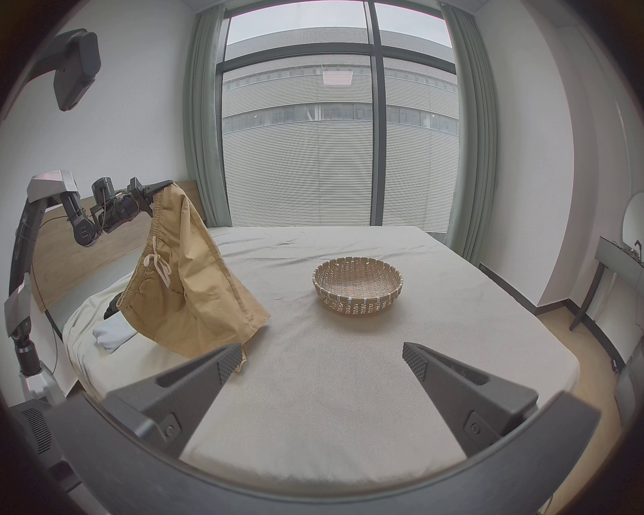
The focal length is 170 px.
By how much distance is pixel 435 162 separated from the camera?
1190 millimetres

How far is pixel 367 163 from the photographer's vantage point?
53.42 inches

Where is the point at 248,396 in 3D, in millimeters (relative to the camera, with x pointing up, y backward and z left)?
(-267, -265, 141)

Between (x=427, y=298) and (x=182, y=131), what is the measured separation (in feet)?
7.135

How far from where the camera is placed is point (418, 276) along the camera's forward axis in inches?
25.39

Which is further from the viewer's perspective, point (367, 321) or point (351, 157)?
point (351, 157)

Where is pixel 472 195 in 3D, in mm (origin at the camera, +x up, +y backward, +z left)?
(529, -1129, -1282)

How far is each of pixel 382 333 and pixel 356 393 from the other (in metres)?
0.168

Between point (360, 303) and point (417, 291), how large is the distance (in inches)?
10.48

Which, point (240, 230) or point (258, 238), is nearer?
point (258, 238)

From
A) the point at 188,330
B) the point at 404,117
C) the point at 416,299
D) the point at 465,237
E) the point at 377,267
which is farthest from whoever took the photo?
the point at 465,237

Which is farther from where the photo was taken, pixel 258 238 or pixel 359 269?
pixel 258 238

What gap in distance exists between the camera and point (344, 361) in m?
0.337

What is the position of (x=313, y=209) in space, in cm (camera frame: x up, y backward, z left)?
(44.3, -152.2, 7.0)

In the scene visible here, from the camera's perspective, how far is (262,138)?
4.289 feet

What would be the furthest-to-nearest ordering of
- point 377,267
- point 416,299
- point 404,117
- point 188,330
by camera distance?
1. point 404,117
2. point 377,267
3. point 416,299
4. point 188,330

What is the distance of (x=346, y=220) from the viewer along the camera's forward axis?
154.8 cm

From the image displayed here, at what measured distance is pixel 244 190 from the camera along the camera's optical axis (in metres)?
1.483

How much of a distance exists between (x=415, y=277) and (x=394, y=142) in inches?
45.82

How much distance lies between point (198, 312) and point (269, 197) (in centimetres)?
137.5

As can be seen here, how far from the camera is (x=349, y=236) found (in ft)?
3.720

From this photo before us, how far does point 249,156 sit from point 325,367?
5.532 ft

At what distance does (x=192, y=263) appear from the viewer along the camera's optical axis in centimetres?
32.6
